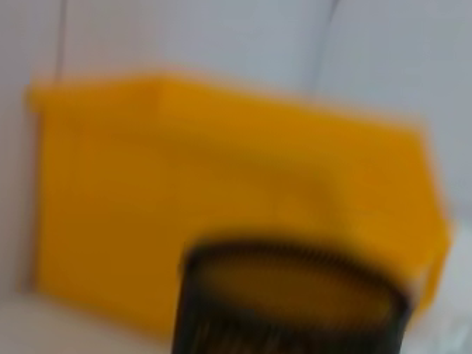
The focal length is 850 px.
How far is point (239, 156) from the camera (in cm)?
40.5
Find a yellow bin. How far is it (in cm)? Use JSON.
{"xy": [160, 163], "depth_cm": 43.0}
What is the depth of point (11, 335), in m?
0.452
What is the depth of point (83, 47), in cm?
49.5
